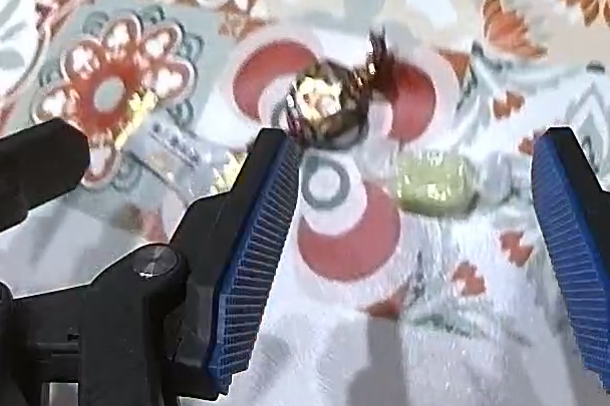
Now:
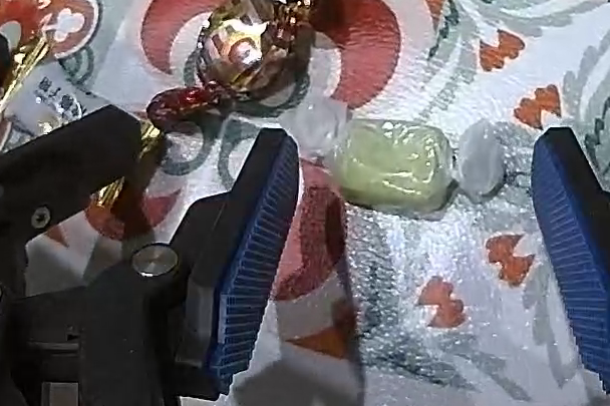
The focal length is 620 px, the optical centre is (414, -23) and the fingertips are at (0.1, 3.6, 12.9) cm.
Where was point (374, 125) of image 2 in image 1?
[418, 154]
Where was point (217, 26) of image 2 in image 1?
[304, 86]
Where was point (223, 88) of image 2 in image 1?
[308, 131]
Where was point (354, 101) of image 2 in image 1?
[404, 140]
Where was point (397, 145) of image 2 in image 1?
[435, 166]
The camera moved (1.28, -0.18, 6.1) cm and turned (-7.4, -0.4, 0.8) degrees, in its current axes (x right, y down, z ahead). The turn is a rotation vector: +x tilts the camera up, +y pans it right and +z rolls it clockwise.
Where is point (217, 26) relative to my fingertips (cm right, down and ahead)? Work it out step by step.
In image 1: (304, 86)
Lens distortion: small
With the camera's turn undone = (304, 86) rotated by (7.4, 0.4, -0.8) degrees = (311, 6)
Disparity in x = 311 - 217 = 94 px
Pixels from centre = 311 - 414 = -103 px
Depth = (focal length * move right - pixels from centre * move ahead) / disparity = (620 * 1.28 - (-103) * 6.1) / 94 = (793.6 - (-628.3)) / 94 = 1421.9 / 94 = 15.1 cm
Right of the camera: about -5.0 cm
Down from the camera: about 1.3 cm
Offset = (right, down, depth) - fingertips = (-5.0, 1.3, 15.1) - (0.1, 3.6, 12.9) = (-5.1, -2.3, 2.2) cm
If I closed now, would that point be between the fingertips? no
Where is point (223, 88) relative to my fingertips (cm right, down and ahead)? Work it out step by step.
In image 1: (308, 131)
Lens distortion: small
With the camera's turn undone = (308, 131) rotated by (7.4, 0.4, -0.8) degrees = (316, 49)
Disparity in x = 316 - 223 = 93 px
Pixels from centre = 316 - 414 = -98 px
Depth = (focal length * move right - pixels from centre * move ahead) / disparity = (620 * 1.28 - (-98) * 6.1) / 93 = (793.6 - (-597.8)) / 93 = 1391.4 / 93 = 15.0 cm
Right of the camera: about -4.8 cm
Down from the camera: about 2.8 cm
Offset = (right, down, depth) - fingertips = (-4.8, 2.8, 15.0) - (0.1, 3.6, 12.9) = (-4.9, -0.8, 2.1) cm
If I closed now, would that point be between the fingertips? no
